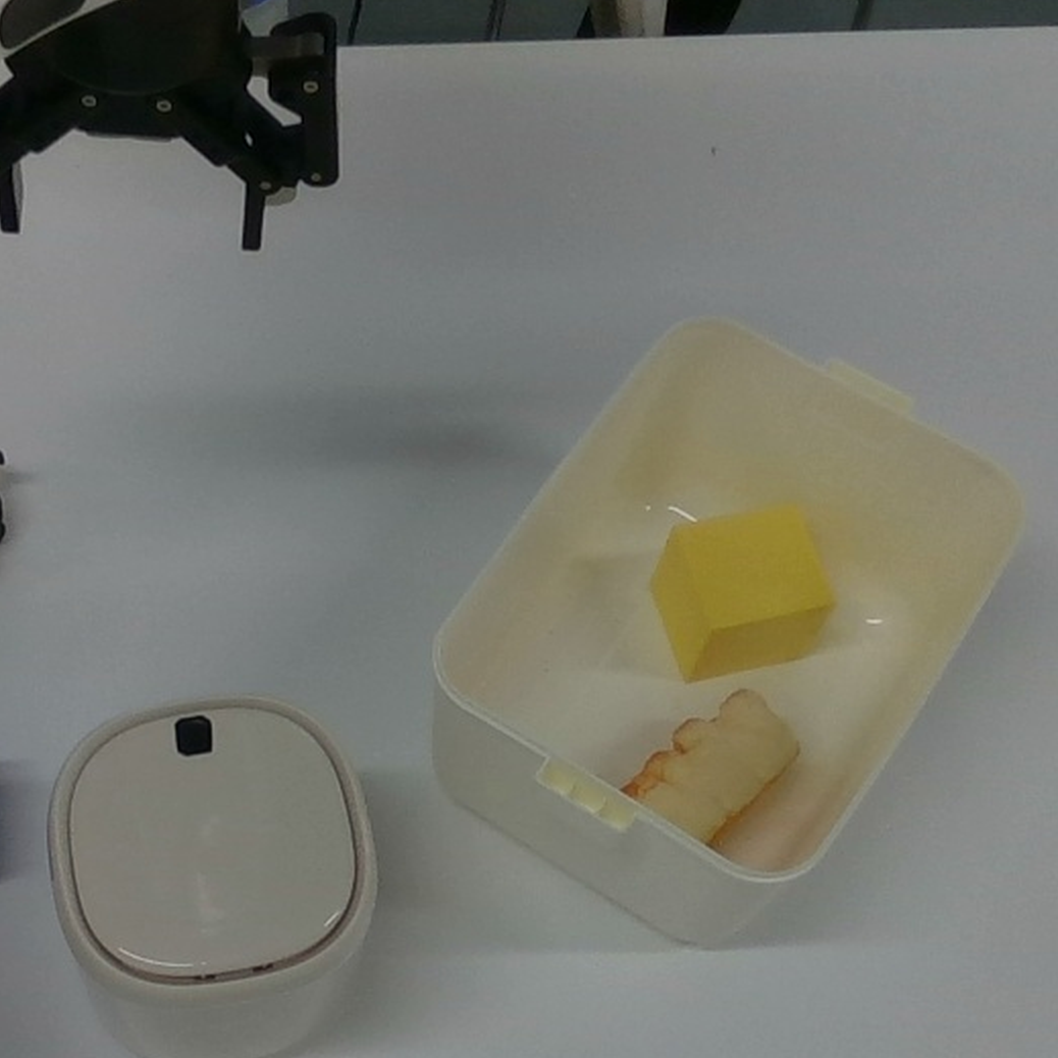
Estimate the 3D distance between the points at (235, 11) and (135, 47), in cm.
4.1
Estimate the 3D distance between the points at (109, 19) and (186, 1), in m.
0.02
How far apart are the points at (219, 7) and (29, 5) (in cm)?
8.1
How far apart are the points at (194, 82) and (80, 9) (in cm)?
7.1
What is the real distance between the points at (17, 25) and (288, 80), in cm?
13.5
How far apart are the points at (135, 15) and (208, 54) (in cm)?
3.8
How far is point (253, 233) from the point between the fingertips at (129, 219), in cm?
5.1
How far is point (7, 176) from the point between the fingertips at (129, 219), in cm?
5.6
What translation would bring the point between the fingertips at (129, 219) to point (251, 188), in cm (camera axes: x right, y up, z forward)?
4.8, 0.2, -3.4
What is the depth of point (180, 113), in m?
0.61
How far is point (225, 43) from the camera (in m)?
0.59
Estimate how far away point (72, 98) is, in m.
0.61
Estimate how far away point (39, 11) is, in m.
0.51
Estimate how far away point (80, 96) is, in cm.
60.8
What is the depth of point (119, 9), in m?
0.55
